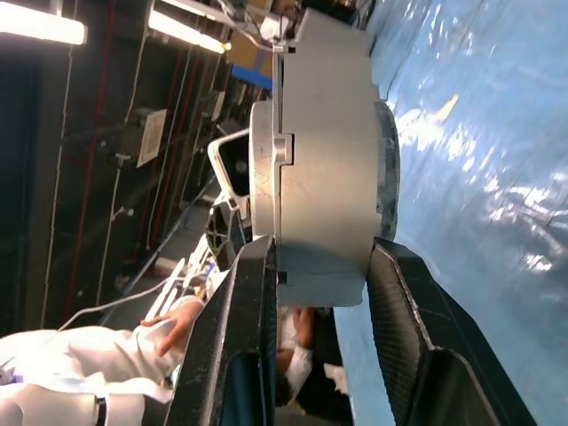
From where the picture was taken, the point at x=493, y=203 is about 21.6 cm away.
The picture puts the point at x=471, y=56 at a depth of 30.5 cm.
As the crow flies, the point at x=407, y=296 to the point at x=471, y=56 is 31.7 cm.
